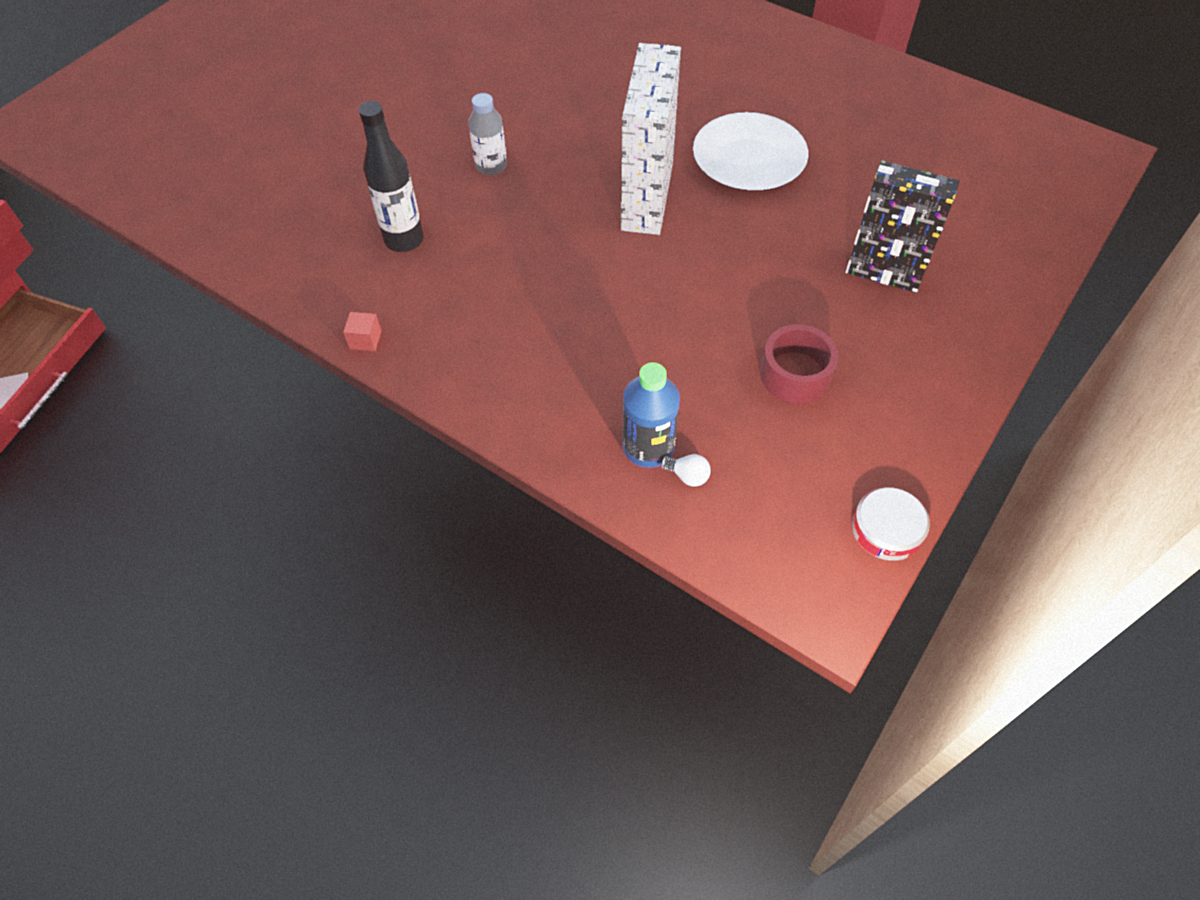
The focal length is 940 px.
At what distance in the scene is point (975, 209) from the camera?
4.693 feet

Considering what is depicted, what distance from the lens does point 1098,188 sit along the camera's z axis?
1452 mm

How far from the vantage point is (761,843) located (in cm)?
170.9

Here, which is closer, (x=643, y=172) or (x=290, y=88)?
(x=643, y=172)

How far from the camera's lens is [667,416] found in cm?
110.4

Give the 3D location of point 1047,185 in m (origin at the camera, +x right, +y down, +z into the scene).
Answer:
(0.694, -0.410, 1.457)

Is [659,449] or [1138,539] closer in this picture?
[1138,539]

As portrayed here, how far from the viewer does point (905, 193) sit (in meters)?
1.21

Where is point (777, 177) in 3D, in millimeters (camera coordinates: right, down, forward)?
(276, -424, 1461)

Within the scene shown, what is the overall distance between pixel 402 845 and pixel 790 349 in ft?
3.75

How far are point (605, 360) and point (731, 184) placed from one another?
37.3 centimetres

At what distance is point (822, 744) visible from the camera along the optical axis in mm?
1802

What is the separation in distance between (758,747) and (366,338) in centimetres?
108.7

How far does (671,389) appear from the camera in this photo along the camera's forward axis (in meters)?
1.11

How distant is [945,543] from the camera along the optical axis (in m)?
2.03

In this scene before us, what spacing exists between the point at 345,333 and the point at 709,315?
1.648 feet

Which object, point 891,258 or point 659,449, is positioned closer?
point 659,449
